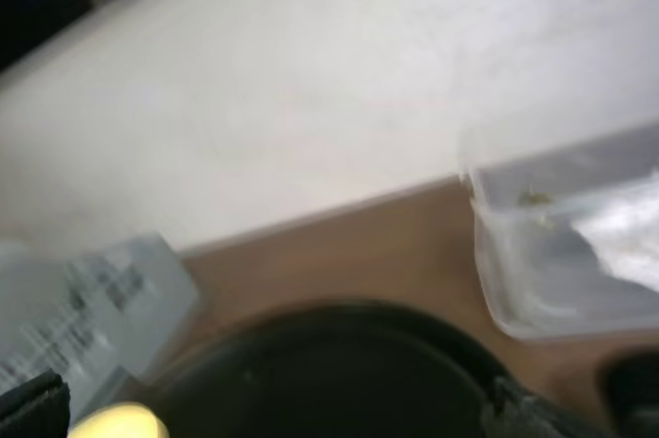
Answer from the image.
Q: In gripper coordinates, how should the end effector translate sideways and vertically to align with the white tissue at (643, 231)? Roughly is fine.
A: right: 230 millimetres / down: 36 millimetres
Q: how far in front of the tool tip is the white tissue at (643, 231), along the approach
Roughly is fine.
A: 176 millimetres
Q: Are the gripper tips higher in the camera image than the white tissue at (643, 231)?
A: no
